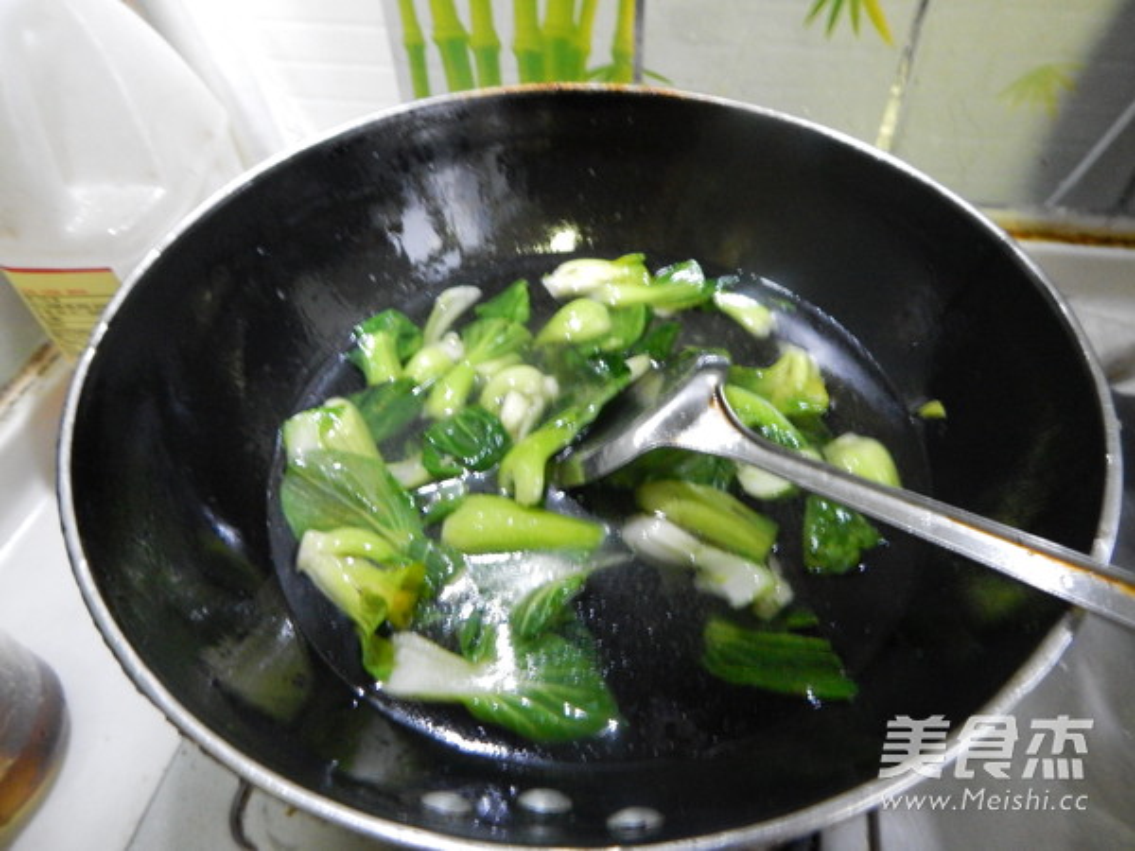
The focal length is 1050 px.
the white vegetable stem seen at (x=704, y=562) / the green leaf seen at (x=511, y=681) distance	7.1 centimeters.
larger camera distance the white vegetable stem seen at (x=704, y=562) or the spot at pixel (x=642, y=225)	The spot at pixel (x=642, y=225).
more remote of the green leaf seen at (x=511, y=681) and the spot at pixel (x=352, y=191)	The spot at pixel (x=352, y=191).
